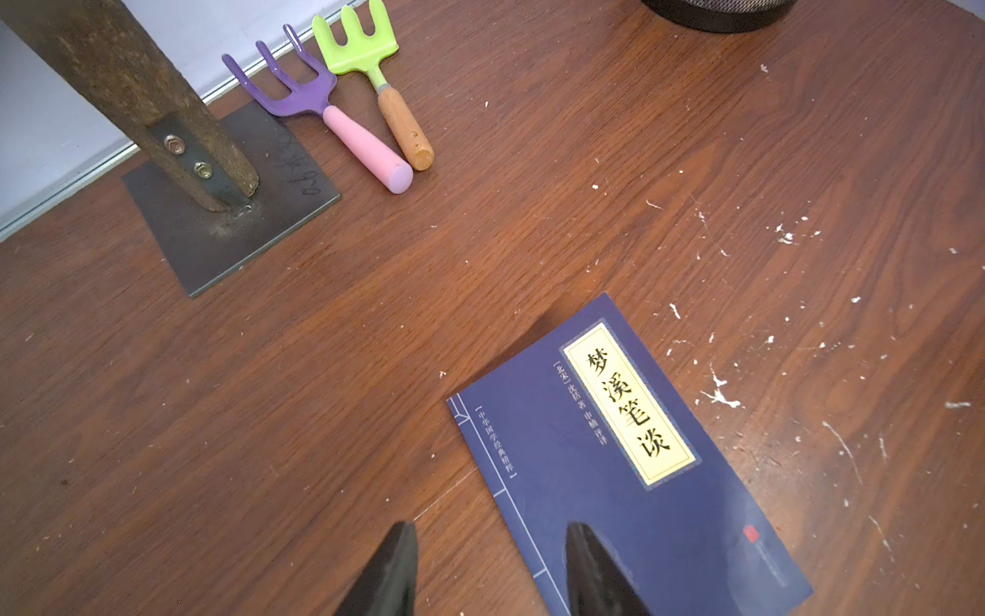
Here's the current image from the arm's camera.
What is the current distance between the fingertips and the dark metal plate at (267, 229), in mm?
302
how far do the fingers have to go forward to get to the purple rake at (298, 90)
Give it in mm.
334
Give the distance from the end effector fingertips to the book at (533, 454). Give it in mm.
142
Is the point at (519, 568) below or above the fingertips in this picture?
below
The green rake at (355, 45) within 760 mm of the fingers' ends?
yep
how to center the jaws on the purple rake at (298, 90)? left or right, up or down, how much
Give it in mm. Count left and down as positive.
[189, -125]
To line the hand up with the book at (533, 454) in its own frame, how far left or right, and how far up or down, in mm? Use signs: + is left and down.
[-27, 89]
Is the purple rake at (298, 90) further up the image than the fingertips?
yep
